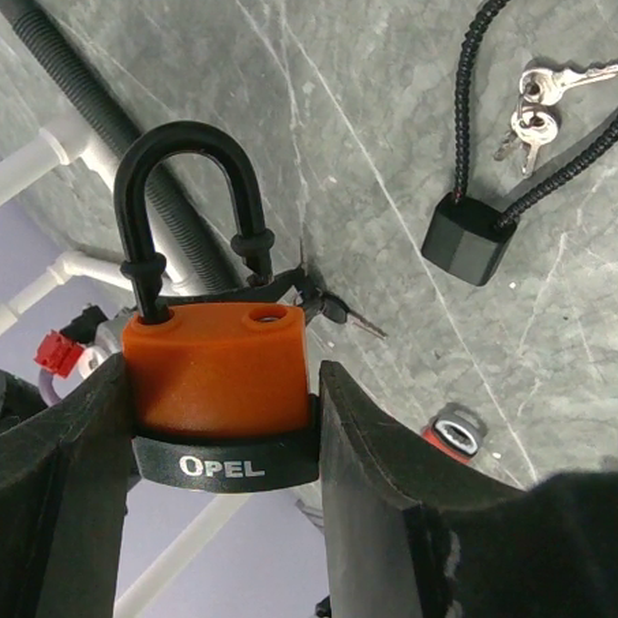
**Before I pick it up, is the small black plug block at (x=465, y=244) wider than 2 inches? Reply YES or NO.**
NO

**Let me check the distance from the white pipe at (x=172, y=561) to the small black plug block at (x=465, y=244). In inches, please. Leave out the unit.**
18.0

